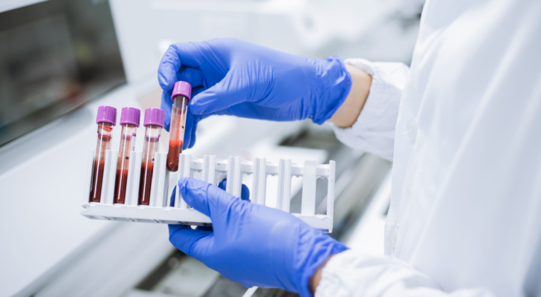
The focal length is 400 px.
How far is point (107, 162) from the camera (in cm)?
31.3
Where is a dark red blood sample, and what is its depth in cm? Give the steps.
Pixel: (146, 183)
Edge pixels: (143, 204), (148, 162)
Apparent size = √((148 − 143)² + (204 − 162)²) = 42 px
Actual size ≈ 3.3 cm
Distance from the camera = focal length × actual size ÷ apparent size = 400 × 3.3 ÷ 42 = 31.4 cm
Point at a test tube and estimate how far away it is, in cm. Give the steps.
Pixel: (102, 148)
Edge pixels: (94, 201), (108, 106)
Apparent size = √((108 − 94)² + (201 − 106)²) = 96 px
Actual size ≈ 7.6 cm
Distance from the camera = focal length × actual size ÷ apparent size = 400 × 7.6 ÷ 96 = 31.7 cm
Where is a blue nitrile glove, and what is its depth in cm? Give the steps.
Pixel: (251, 82)
Edge pixels: (157, 75), (349, 88)
Apparent size = √((349 − 157)² + (88 − 75)²) = 192 px
Actual size ≈ 18.7 cm
Distance from the camera = focal length × actual size ÷ apparent size = 400 × 18.7 ÷ 192 = 39.0 cm
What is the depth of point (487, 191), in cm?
24.6
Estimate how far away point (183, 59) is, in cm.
38.9
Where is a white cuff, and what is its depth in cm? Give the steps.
Pixel: (377, 109)
Edge pixels: (366, 151), (388, 62)
Apparent size = √((388 − 366)² + (151 − 62)²) = 92 px
Actual size ≈ 9.5 cm
Distance from the camera = focal length × actual size ÷ apparent size = 400 × 9.5 ÷ 92 = 41.3 cm
